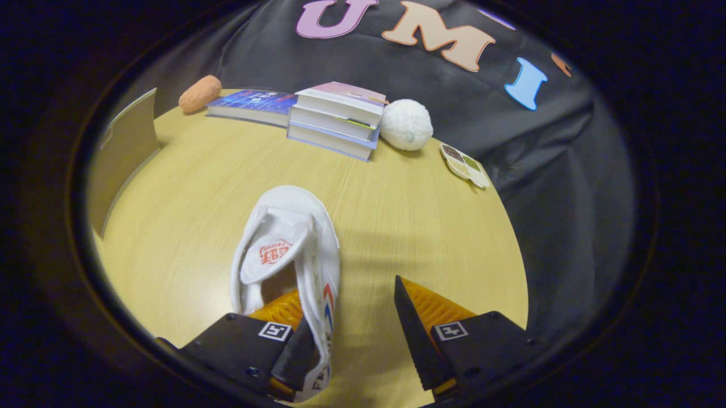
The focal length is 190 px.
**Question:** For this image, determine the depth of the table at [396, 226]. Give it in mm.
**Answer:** Around 254 millimetres.

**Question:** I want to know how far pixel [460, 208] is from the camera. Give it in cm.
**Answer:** 34.7 centimetres, roughly.

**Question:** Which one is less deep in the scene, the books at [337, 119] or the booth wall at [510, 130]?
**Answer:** That would be the books.

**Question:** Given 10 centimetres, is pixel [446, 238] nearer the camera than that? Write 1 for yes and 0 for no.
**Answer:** 0

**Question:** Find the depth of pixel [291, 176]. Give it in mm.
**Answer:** 251 millimetres from the camera.

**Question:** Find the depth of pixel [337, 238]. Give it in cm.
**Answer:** 21.0 centimetres or so.

